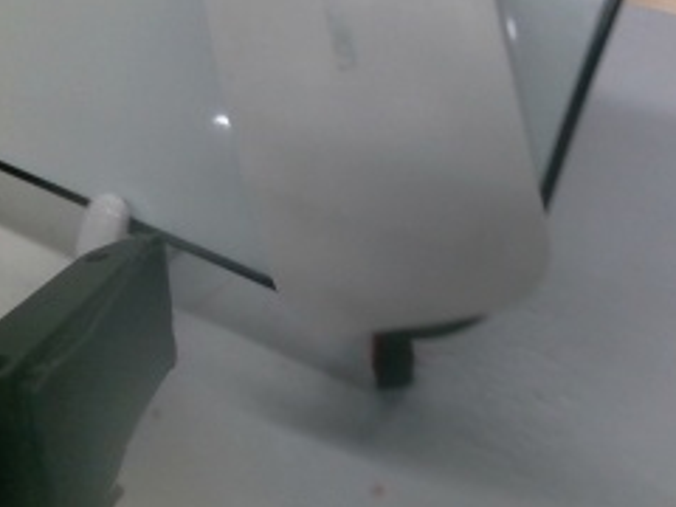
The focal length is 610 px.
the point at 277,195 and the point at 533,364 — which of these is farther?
the point at 533,364

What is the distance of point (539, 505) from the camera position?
0.506 feet

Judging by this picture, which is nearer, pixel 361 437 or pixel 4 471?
pixel 4 471

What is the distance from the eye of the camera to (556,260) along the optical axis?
20.2 cm

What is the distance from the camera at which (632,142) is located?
0.785 ft

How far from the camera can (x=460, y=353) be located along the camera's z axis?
0.594 feet

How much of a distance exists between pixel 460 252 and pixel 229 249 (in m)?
0.065

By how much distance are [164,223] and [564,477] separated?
126 mm

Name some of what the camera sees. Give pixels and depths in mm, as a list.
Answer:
- table (632, 418): 168 mm
- eraser (378, 147): 126 mm

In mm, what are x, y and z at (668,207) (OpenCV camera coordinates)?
(123, -17, 217)

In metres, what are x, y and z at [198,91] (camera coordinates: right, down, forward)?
(-0.037, -0.043, 0.163)

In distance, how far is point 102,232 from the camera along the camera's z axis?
0.566 ft

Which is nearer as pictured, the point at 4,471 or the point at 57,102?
the point at 4,471

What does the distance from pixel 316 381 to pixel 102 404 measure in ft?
0.350

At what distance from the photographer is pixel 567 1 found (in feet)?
0.412

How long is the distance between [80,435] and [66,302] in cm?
1.6

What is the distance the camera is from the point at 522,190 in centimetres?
12.4

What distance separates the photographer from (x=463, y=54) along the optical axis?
0.119 m
